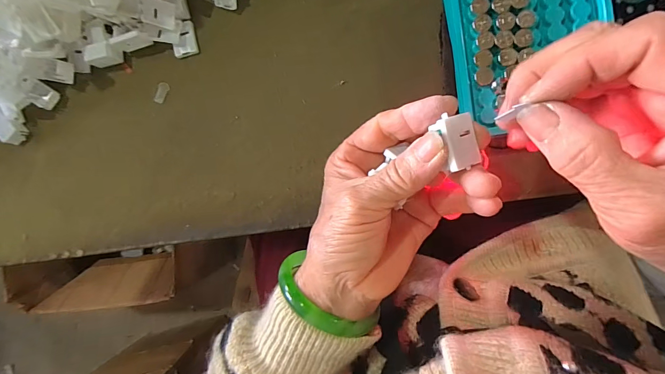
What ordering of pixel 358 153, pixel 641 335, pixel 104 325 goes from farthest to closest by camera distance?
pixel 104 325, pixel 641 335, pixel 358 153

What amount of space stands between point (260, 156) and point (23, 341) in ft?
4.325

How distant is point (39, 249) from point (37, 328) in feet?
3.471

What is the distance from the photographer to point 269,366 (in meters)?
0.230

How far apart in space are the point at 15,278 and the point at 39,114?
2.276 ft

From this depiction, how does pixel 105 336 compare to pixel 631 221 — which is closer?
pixel 631 221

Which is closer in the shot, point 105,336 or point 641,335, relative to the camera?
point 641,335

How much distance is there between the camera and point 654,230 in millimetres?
124

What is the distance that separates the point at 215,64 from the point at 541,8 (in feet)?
0.796

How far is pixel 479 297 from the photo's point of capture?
27.1cm

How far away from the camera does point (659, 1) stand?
0.241 metres

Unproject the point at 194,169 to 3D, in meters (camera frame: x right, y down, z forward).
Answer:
(-0.117, -0.015, 0.295)

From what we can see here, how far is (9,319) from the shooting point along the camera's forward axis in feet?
3.504

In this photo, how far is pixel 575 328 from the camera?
0.262 meters

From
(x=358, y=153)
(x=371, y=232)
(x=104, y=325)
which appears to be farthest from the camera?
(x=104, y=325)

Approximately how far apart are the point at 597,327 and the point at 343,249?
0.724 ft

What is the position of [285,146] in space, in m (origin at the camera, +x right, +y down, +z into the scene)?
(-0.038, -0.033, 0.282)

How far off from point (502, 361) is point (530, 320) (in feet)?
0.304

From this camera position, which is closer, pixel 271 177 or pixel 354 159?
pixel 354 159

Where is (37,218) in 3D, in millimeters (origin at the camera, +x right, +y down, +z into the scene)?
(-269, 29, 317)

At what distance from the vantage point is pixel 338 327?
8.45 inches

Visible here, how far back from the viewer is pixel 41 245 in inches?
12.22

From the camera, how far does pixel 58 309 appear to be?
762 millimetres
